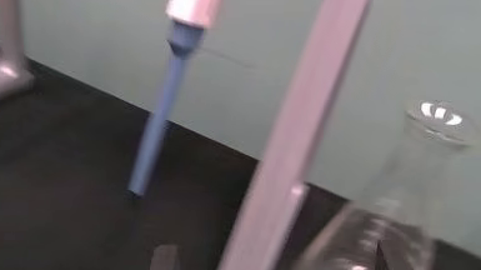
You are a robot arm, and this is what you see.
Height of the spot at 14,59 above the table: 0.031 m
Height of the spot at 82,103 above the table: 0.000 m
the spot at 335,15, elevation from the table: 0.186 m
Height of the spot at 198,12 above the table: 0.173 m
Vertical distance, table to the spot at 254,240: 0.062 m
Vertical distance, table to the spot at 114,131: 0.000 m
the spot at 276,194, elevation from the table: 0.091 m
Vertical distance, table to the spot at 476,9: 0.153 m
